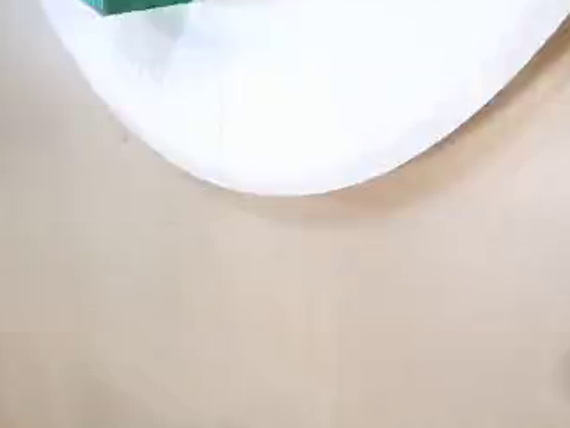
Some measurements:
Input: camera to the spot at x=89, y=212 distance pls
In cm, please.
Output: 21.0cm
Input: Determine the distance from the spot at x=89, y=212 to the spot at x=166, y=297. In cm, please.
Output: 4.2cm
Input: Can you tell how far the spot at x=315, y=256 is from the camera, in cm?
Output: 14.8cm
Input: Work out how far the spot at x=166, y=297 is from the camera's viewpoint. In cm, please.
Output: 19.6cm
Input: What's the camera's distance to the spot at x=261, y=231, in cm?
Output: 15.8cm
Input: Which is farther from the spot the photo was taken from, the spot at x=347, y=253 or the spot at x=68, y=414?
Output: The spot at x=68, y=414
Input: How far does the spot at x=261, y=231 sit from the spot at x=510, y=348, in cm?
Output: 6.5cm
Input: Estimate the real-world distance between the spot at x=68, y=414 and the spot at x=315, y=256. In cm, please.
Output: 18.0cm
